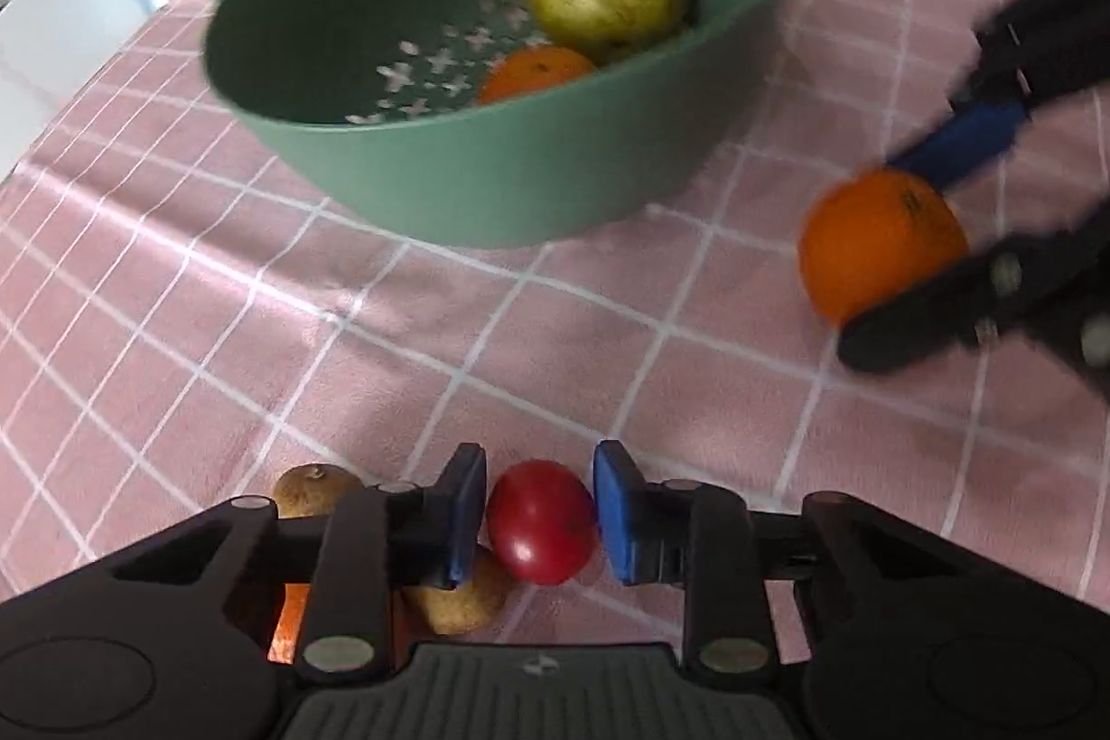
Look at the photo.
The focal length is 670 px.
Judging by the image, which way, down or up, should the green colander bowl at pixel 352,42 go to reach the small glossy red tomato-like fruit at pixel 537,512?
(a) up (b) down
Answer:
(b) down
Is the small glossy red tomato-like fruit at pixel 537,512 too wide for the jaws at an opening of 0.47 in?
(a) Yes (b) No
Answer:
(a) Yes
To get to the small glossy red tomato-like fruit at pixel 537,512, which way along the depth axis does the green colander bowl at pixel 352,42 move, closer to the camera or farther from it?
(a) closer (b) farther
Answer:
(a) closer
